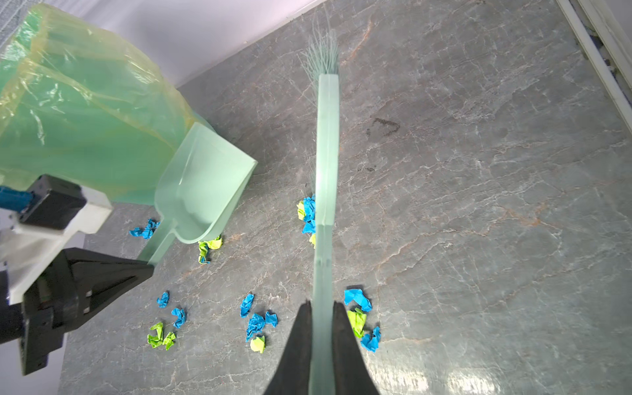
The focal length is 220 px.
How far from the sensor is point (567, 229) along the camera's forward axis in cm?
23.2

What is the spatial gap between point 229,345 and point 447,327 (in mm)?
332

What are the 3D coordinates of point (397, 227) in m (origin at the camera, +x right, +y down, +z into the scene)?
(0.106, 0.048, 0.300)

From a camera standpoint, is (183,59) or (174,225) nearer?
(174,225)

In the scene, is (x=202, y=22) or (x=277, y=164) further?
(x=202, y=22)

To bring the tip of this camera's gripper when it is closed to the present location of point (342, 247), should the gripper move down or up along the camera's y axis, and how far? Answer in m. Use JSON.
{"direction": "down", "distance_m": 0.027}

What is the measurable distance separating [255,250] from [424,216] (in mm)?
276

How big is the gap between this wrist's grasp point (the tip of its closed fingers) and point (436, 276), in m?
0.232

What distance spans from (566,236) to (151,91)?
52.9 centimetres

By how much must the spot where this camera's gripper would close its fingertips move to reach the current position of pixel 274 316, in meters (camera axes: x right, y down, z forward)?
(-0.069, 0.132, 0.248)

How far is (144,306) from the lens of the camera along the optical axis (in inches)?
18.69

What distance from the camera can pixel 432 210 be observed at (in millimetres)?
288

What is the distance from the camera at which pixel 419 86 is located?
0.329 meters

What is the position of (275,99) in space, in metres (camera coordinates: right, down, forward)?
(-0.088, -0.170, 0.443)

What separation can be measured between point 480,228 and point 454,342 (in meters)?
0.125

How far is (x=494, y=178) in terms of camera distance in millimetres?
267

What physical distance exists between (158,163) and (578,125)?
1.848 feet

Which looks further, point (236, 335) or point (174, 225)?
point (236, 335)

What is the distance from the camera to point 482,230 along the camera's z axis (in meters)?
0.261

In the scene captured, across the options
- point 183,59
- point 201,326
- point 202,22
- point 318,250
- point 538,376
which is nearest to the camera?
point 318,250

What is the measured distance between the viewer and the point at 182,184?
334 millimetres

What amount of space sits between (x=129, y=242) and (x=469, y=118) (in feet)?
2.449

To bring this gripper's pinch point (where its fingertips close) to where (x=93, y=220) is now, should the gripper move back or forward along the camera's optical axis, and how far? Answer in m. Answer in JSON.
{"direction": "forward", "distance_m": 0.105}

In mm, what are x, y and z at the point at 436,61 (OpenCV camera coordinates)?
(172, -177, 325)

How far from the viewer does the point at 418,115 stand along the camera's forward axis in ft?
1.051

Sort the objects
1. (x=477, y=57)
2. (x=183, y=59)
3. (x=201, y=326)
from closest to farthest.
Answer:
(x=477, y=57) < (x=201, y=326) < (x=183, y=59)

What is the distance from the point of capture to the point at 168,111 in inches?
13.08
